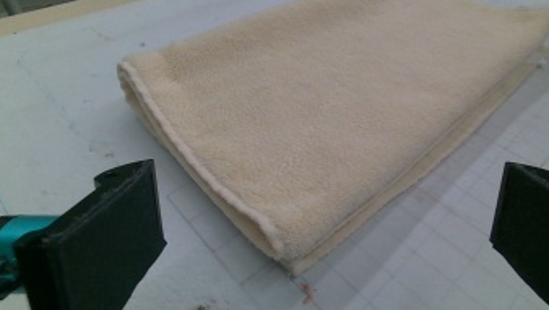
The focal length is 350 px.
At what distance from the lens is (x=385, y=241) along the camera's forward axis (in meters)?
0.190

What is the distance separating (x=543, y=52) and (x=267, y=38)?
10.88 inches

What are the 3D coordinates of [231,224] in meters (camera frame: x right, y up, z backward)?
(-0.024, -0.039, -0.197)

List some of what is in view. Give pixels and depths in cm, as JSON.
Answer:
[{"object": "towel", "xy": [327, 116], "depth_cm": 22.8}]

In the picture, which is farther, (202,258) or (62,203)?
(62,203)

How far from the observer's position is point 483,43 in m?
0.294

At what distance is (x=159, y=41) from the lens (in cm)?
33.8

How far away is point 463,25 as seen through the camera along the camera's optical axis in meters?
0.322

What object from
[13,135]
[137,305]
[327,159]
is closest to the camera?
[137,305]

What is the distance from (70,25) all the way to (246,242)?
0.307 m

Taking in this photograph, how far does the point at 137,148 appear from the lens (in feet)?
0.782

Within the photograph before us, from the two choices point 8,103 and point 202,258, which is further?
point 8,103

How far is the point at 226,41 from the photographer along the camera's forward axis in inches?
10.41

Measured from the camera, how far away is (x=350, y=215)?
0.180 m

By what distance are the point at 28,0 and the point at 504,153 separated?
226.7cm

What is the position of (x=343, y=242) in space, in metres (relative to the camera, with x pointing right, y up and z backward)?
(0.038, -0.048, -0.189)

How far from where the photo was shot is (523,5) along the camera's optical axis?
1.365ft

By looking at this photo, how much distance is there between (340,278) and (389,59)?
0.183 meters
